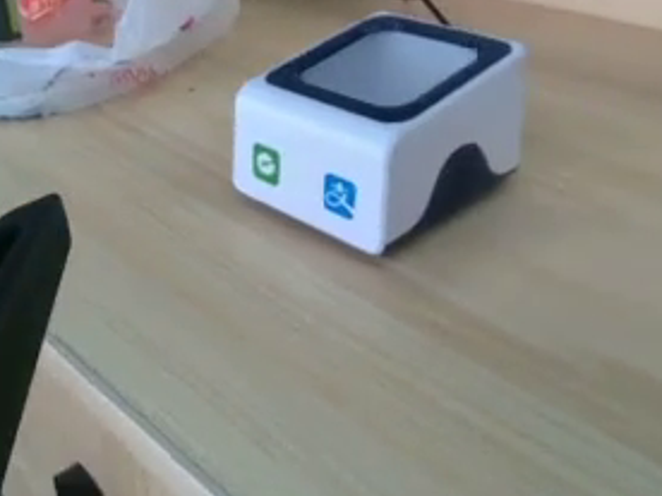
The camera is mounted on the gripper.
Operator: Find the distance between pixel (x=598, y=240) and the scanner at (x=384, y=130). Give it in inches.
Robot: The distance is about 4 in.
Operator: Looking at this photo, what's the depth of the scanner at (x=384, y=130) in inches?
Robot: The camera is 12 in from the scanner at (x=384, y=130).
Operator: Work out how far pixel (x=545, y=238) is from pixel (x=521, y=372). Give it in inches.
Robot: My estimate is 3 in.
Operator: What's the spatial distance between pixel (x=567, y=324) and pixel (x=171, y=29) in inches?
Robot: It's about 13 in.
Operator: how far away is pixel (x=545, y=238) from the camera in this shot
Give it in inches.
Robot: Its depth is about 13 in.
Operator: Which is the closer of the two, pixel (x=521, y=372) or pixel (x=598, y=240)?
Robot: That's pixel (x=521, y=372).
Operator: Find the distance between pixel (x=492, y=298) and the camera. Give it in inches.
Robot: It's about 12 in away.
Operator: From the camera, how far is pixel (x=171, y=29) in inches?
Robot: Roughly 19 in.
